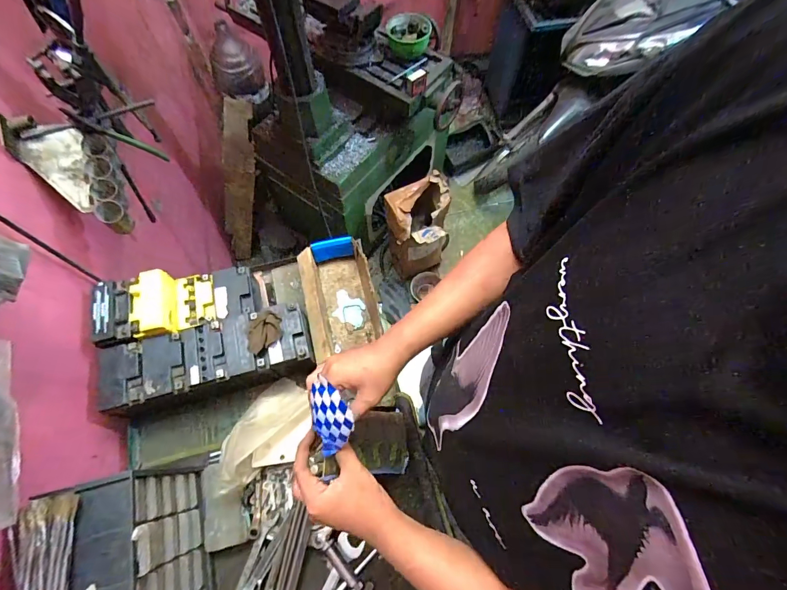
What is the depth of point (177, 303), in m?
0.66
